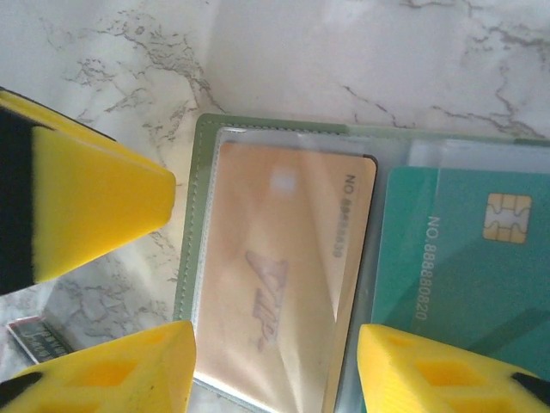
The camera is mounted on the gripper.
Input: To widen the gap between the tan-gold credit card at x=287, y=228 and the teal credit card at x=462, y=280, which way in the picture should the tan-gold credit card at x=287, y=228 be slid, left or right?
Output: Left
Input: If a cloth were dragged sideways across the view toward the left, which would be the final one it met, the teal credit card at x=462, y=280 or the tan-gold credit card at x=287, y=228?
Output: The tan-gold credit card
